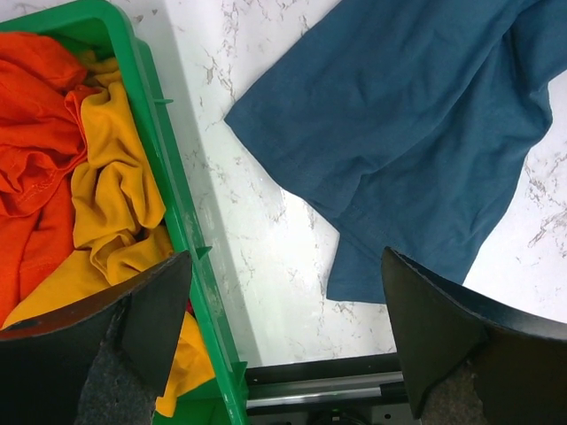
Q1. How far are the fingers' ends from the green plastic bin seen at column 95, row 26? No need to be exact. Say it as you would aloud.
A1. Twenty centimetres.

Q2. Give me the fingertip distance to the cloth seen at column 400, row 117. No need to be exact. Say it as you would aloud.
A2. Seventeen centimetres.

